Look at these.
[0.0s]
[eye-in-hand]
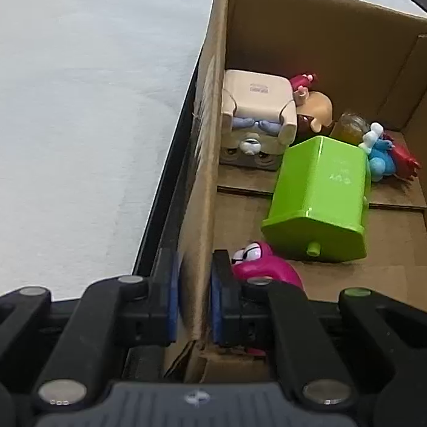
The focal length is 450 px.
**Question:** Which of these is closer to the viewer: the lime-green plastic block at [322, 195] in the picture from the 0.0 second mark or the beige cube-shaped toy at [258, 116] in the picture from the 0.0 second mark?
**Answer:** the lime-green plastic block

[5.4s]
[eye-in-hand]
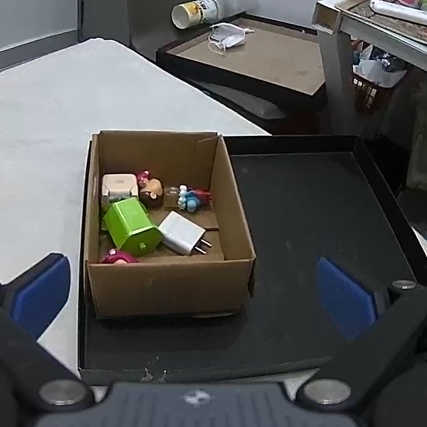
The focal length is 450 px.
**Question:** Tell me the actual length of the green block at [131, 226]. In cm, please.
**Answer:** around 6.9 centimeters

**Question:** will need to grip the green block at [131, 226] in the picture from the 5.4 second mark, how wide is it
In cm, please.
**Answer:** around 4.9 centimeters

